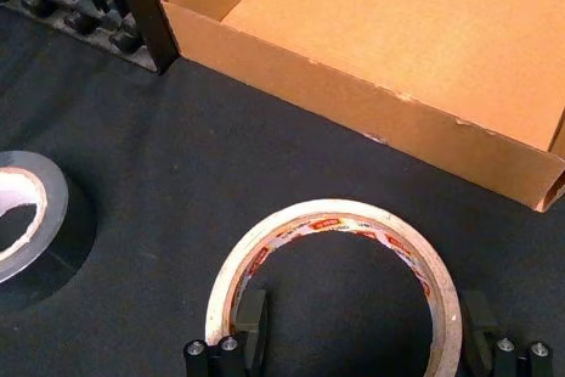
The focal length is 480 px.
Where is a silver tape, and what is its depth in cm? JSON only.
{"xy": [10, 203], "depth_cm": 20.5}
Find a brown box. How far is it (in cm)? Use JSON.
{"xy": [439, 7], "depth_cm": 27.5}
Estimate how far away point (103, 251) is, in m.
0.198
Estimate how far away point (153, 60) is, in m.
0.241
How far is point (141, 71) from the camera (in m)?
0.253
